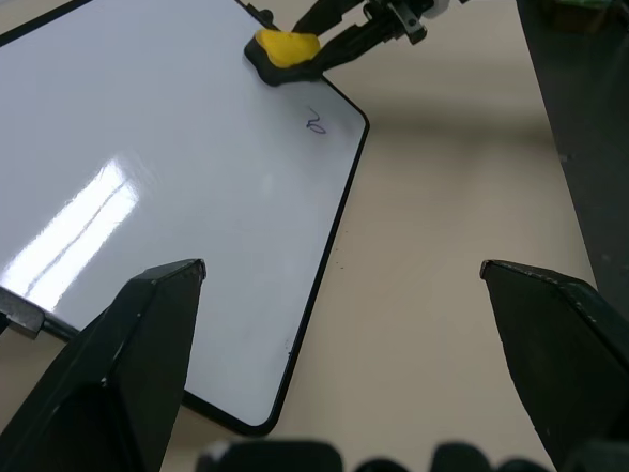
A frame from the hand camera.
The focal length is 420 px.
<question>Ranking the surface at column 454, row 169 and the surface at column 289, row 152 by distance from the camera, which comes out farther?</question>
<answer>The surface at column 454, row 169.</answer>
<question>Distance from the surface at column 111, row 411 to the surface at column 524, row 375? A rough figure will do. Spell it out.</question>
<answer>Eight centimetres.</answer>
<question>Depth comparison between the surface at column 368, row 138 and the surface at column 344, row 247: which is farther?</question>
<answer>The surface at column 368, row 138.</answer>
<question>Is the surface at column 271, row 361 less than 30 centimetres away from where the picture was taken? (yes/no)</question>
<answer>Yes.</answer>
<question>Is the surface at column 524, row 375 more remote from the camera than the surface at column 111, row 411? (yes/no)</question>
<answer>Yes.</answer>
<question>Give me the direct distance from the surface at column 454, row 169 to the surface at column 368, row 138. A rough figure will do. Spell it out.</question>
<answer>Eight centimetres.</answer>
